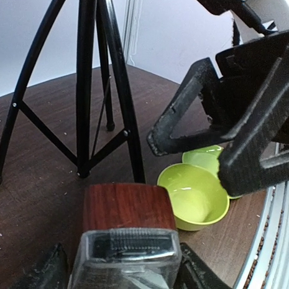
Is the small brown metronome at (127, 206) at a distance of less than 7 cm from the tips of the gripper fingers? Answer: yes
